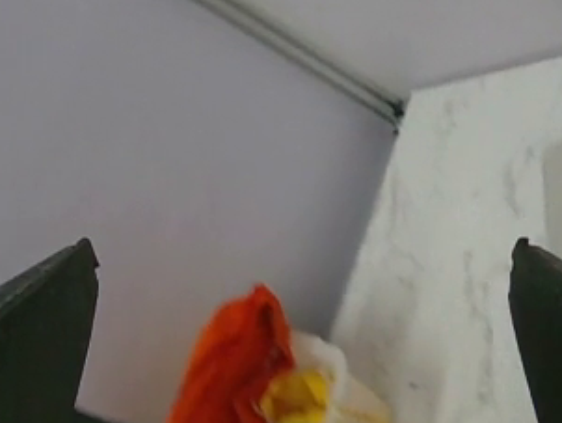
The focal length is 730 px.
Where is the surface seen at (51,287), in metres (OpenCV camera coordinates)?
(-0.039, 0.013, 0.126)

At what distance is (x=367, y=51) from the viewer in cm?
91.9

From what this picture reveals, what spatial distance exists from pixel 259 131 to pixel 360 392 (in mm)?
375

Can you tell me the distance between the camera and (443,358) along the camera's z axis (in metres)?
0.73

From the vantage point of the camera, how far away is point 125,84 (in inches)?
33.67

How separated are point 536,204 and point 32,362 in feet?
2.17

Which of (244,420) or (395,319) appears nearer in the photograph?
(244,420)

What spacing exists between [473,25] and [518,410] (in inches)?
15.87

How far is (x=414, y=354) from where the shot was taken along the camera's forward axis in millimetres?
770

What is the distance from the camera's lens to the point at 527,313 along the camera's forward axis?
0.449ft

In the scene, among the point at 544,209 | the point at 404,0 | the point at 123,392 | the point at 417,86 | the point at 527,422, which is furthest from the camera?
the point at 417,86

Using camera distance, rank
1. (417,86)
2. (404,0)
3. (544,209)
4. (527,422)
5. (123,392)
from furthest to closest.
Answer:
(417,86) → (123,392) → (404,0) → (544,209) → (527,422)

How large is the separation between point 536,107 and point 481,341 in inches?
10.17

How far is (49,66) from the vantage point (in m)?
0.81

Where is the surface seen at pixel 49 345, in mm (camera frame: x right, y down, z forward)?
(-39, 22, 125)

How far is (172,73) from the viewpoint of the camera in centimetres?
88.3

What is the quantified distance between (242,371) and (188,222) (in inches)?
9.23

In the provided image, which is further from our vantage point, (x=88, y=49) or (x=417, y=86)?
(x=417, y=86)

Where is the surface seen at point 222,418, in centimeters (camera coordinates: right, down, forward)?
(-5.5, 19.5, 70.6)

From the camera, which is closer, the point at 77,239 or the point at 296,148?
the point at 77,239

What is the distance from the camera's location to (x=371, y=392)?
73.3cm

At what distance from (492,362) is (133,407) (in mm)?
416

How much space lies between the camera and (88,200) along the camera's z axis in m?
0.83
